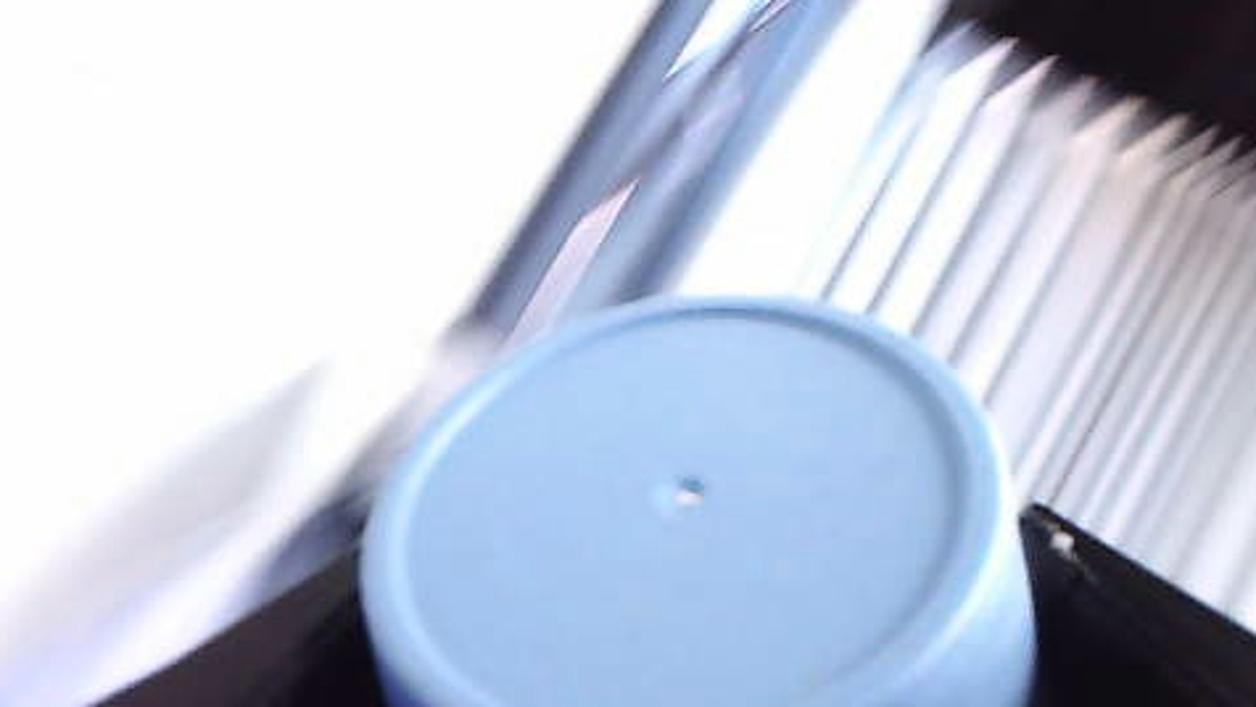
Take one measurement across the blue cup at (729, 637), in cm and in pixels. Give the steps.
True size: about 5.2 cm
Opposite edges: (386, 688), (1029, 593)
Apparent size = sqrt((1029 - 386)^2 + (688 - 593)^2) = 650 px
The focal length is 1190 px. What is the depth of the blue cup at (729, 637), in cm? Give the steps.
Distance from the camera = focal length * true size / apparent size = 1190 * 5.2 / 650 = 9.5 cm
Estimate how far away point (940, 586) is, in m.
0.09
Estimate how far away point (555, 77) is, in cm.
134.8
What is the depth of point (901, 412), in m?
0.11
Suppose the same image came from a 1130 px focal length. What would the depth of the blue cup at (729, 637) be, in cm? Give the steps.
Distance from the camera = focal length * true size / apparent size = 1130 * 5.2 / 650 = 9.0 cm
